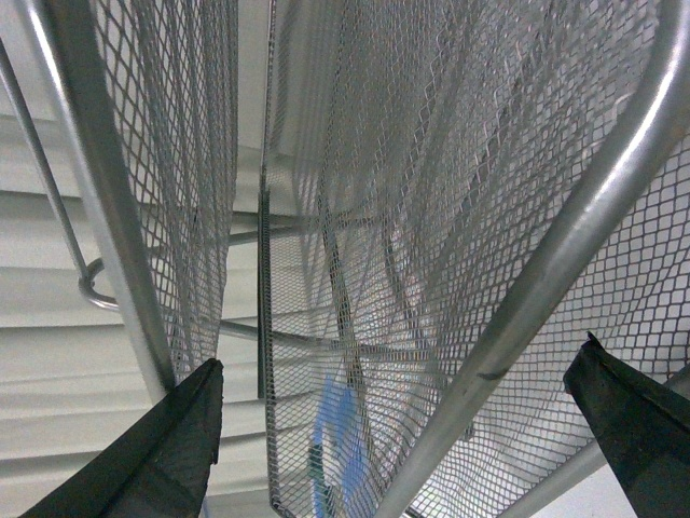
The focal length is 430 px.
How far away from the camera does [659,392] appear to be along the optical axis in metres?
0.079

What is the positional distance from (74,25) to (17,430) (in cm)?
72.0

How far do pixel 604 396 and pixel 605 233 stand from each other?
4.8cm

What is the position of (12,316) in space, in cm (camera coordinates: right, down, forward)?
(-34.2, 5.4, 43.6)

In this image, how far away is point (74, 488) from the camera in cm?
6.4

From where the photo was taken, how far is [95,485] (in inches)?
2.52

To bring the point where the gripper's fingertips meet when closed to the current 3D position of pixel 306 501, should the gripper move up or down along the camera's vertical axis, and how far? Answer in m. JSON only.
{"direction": "down", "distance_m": 0.088}

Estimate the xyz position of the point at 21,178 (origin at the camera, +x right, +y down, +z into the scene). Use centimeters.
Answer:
(-25.7, -6.8, 33.6)

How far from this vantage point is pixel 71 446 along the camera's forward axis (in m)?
0.634

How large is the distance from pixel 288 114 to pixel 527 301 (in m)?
0.317

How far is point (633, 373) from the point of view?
0.085 metres

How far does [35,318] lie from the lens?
44.4cm

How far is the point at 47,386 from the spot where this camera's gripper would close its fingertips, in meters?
0.596

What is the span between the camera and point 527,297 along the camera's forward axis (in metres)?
0.065

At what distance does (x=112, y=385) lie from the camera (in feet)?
1.840

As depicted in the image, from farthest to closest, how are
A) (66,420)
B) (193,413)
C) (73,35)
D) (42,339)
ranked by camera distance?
(66,420), (42,339), (193,413), (73,35)

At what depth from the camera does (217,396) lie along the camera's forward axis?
9.4 cm

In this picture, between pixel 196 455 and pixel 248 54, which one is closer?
pixel 196 455

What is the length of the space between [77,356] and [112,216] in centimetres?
52.7

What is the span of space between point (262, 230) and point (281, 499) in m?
0.201

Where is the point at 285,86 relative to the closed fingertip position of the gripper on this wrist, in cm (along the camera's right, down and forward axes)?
(-5.5, -16.0, 23.1)

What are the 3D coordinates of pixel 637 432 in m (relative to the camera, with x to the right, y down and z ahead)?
(0.055, 0.032, 0.080)

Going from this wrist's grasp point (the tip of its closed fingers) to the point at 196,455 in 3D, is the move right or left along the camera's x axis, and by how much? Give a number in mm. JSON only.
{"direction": "left", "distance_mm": 37}

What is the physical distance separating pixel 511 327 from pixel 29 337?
1.813ft

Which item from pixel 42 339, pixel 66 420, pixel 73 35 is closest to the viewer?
pixel 73 35

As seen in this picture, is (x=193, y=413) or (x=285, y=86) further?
(x=285, y=86)

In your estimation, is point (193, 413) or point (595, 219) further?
point (193, 413)
